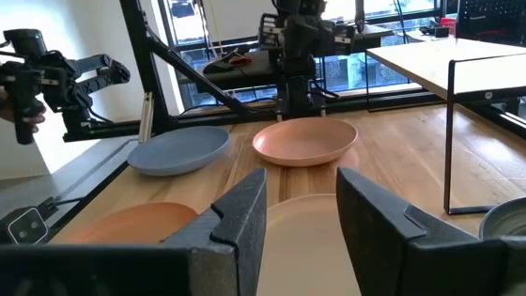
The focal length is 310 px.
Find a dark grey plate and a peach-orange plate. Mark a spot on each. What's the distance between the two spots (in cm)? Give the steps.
Dark grey plate: pixel (176, 153), depth ≈ 64.2 cm
Peach-orange plate: pixel (299, 142), depth ≈ 61.7 cm
Gap in the image plane ≈ 25.9 cm
Depth gap = 64.2 - 61.7 = 2.5 cm
Total distance = √(gap in the image plane² + depth gap²) = √(25.9² + 2.5²) = 26.0 cm
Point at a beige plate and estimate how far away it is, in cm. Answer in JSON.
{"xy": [307, 266], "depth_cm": 31.6}
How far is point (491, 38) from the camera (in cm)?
223.6
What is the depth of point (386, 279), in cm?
6.9
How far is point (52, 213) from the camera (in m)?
0.443
